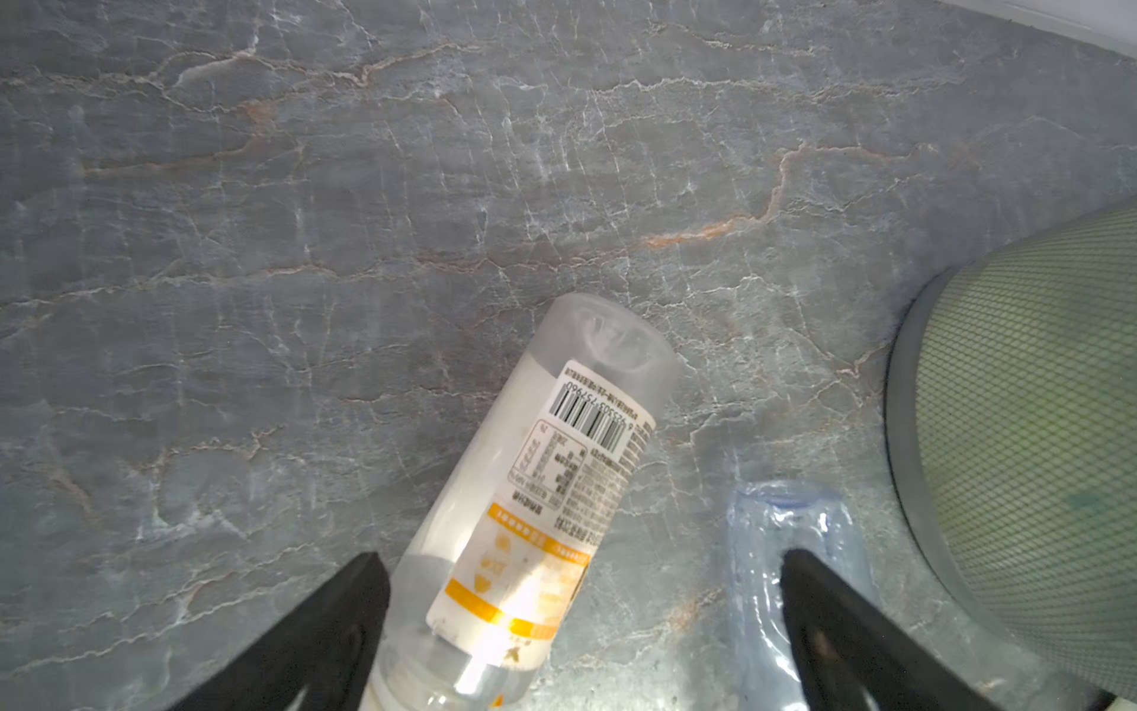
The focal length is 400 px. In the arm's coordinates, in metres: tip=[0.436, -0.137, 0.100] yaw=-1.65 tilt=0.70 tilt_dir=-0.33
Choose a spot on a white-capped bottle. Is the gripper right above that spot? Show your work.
White-capped bottle: pixel (491, 569)
Spot straight below the gripper: (552, 550)
Gap right in the image ≈ -0.018 m
Gap up in the image ≈ -0.003 m
Image right, in the arm's axes = (cos(yaw), sin(yaw)) = (cos(-1.65), sin(-1.65)) = (-0.079, -0.997)
Image up, in the arm's axes = (-sin(yaw), cos(yaw)) = (0.997, -0.079)
Move = gap right × image right + gap up × image up = -0.018 × (-0.079, -0.997) + (-0.003) × (0.997, -0.079) = (-0.002, 0.018) m
Goal = tip + move = (0.436, -0.137) + (-0.002, 0.018) = (0.434, -0.119) m
Distance to move = √((-0.002)² + 0.018²) = 0.018 m
Lined up (within 0.02 m)? 0.018 < 0.02, so yes
